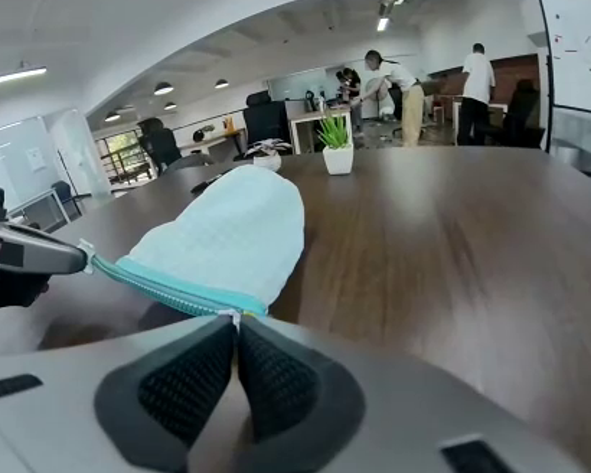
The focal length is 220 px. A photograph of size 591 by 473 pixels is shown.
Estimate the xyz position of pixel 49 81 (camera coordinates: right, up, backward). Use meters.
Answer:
(-4.827, 3.152, -1.896)

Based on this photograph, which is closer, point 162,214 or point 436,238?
point 436,238

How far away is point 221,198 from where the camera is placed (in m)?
0.22

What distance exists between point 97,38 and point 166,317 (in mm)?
5369

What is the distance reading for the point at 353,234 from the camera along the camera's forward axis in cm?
23.6

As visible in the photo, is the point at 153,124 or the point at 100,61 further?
the point at 100,61

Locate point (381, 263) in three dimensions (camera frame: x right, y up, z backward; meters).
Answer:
(0.075, -0.024, -0.194)

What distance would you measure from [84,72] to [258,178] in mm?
5781

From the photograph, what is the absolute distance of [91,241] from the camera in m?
0.29

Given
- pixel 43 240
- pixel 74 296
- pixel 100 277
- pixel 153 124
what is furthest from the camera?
pixel 153 124

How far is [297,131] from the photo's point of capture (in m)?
2.94

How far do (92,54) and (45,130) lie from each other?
1.93 metres

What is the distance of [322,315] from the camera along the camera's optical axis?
0.16m

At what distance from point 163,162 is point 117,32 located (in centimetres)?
305.5

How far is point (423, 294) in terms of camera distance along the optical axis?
158 mm

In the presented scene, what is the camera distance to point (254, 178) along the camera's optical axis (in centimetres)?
24.1

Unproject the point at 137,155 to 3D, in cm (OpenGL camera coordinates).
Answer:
(-347.1, 180.9, -377.3)

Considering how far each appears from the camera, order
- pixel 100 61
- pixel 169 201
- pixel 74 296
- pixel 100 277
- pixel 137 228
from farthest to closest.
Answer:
pixel 100 61 → pixel 169 201 → pixel 137 228 → pixel 100 277 → pixel 74 296

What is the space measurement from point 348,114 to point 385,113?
13.775 feet

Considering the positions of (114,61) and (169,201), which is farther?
(114,61)

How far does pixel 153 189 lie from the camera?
550 millimetres

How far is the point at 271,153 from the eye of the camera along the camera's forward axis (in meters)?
0.42

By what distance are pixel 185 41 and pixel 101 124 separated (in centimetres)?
321.1
